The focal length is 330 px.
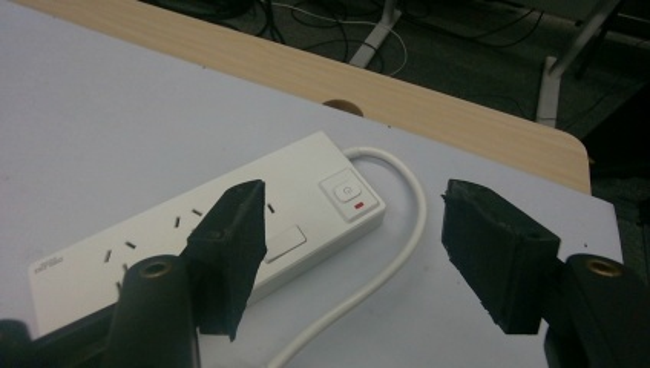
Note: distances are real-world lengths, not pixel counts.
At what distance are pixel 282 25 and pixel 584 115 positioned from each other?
1327mm

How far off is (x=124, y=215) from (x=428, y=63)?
1.42m

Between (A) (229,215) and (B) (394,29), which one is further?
(B) (394,29)

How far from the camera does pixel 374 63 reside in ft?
4.58

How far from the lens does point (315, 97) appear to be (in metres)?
0.36

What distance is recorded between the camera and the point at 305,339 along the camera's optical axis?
0.578 feet

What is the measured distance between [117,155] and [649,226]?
1.41 meters

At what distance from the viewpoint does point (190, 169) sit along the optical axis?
27.4 cm

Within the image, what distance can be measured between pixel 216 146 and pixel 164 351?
258mm

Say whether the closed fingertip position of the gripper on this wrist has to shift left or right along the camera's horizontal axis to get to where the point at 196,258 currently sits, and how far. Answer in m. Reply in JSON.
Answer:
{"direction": "left", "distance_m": 0.035}

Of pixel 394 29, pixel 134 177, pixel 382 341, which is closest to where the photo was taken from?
pixel 382 341

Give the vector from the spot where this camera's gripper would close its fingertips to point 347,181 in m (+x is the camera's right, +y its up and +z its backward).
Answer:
(0.008, 0.008, -0.129)

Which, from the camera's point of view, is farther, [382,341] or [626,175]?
[626,175]

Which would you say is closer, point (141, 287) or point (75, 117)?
point (141, 287)

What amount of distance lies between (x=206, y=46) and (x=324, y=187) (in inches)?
10.96

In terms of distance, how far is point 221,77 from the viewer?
341mm

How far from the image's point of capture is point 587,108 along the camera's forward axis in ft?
4.25

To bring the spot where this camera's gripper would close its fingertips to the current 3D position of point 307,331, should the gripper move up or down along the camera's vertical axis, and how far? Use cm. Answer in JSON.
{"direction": "down", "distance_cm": 7.3}

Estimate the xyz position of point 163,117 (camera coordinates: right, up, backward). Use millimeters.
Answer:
(-149, 61, -306)

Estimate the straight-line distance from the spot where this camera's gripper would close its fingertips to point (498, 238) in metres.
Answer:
0.05

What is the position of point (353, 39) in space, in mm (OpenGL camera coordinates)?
(133, 666, -1532)

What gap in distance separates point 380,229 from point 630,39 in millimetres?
2095

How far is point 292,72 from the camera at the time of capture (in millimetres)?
386

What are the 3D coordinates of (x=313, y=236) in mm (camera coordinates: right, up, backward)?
(-7, -35, -218)

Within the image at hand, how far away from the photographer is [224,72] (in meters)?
0.38

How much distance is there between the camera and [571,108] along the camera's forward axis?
1.29 m

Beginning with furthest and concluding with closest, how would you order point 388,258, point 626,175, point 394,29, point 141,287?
1. point 394,29
2. point 626,175
3. point 388,258
4. point 141,287
